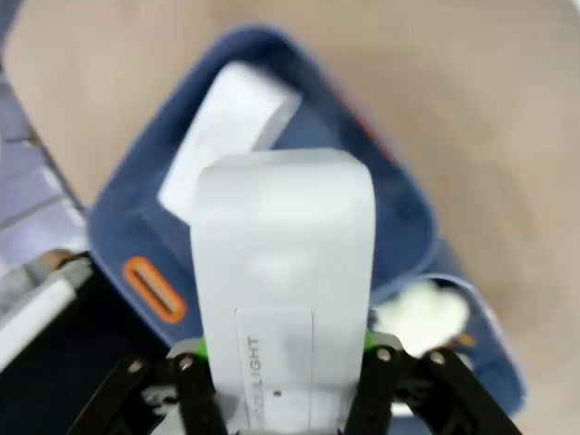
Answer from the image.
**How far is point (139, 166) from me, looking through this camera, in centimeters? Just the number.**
28.1

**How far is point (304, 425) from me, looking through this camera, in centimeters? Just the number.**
9.8

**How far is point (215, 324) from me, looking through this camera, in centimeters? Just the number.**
9.0

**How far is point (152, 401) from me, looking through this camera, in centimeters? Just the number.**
9.4

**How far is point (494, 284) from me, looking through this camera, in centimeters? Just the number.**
29.0

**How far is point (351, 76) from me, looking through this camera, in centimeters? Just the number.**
26.7

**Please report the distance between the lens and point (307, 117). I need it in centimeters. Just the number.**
28.7

